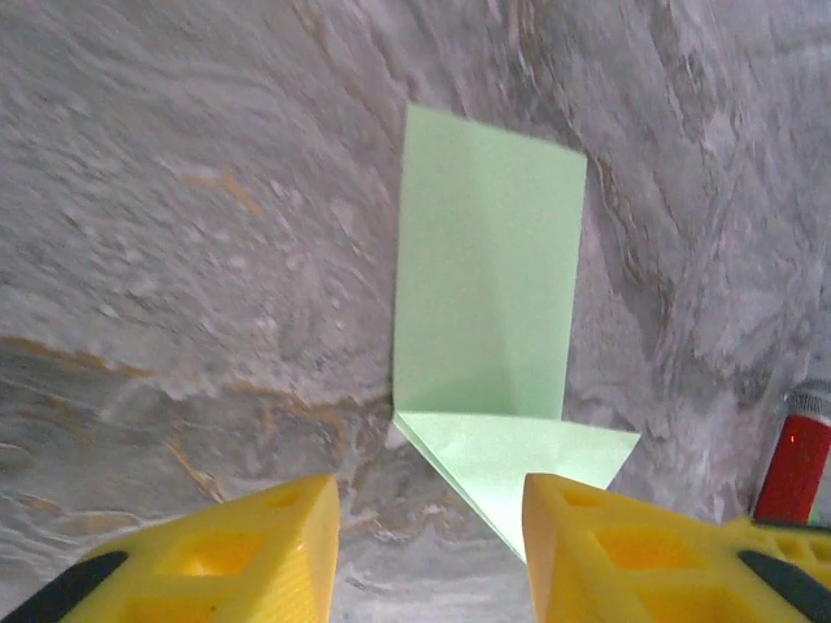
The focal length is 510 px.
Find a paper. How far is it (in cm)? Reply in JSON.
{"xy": [487, 284], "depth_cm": 19.6}
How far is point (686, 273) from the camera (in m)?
0.32
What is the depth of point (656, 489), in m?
0.33
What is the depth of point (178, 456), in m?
0.13
